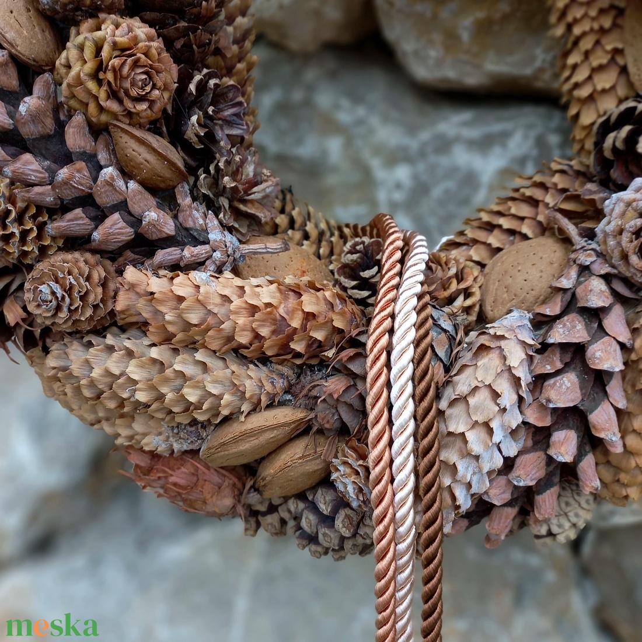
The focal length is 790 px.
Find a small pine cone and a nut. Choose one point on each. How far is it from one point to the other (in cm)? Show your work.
Small pine cone: at (154, 387), depth ≈ 24.7 cm
Nut: at (253, 435), depth ≈ 25.1 cm
Gap across the image ≈ 3.4 cm
Depth gap = 25.1 - 24.7 = 0.4 cm
Total distance = sqrt(gap across the image^2 + depth gap^2) = sqrt(3.4^2 + 0.4^2) = 3.4 cm
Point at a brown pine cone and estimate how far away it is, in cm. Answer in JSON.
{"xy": [528, 211], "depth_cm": 29.2}
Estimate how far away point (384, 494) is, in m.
0.24
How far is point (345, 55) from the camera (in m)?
0.42
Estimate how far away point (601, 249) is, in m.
0.26
